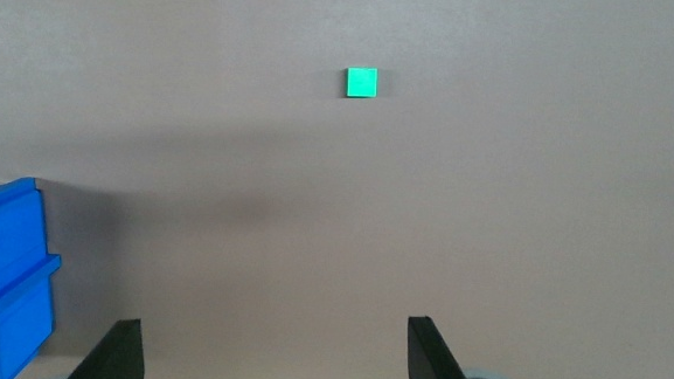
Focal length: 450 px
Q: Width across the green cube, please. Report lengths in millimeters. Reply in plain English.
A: Probably around 36 mm.
